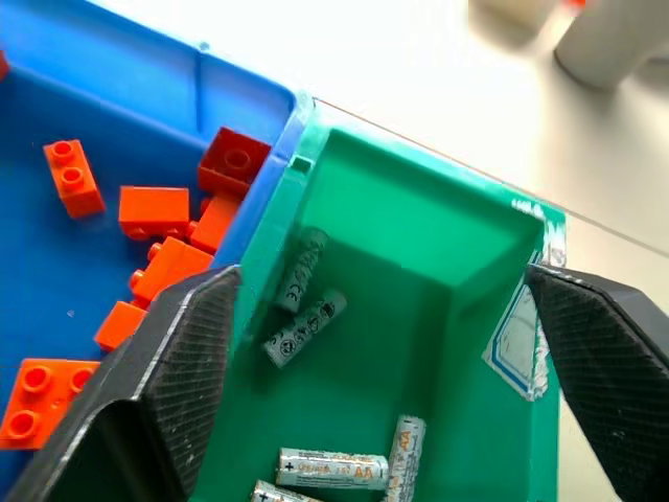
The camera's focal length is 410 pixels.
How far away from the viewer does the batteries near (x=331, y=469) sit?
171 mm.
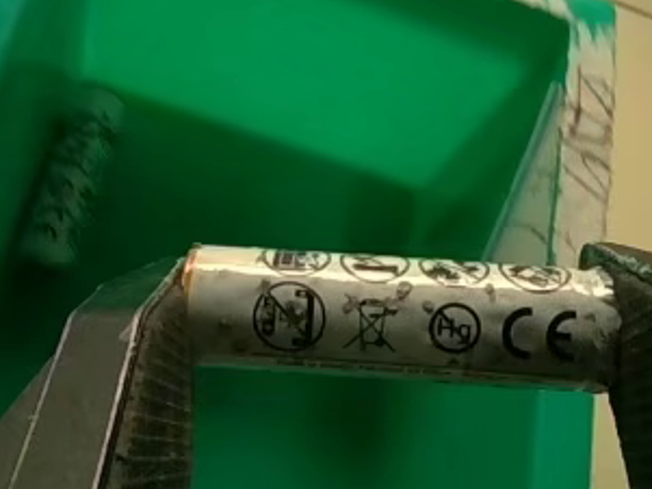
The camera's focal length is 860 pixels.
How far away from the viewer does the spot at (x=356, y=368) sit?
94 mm.
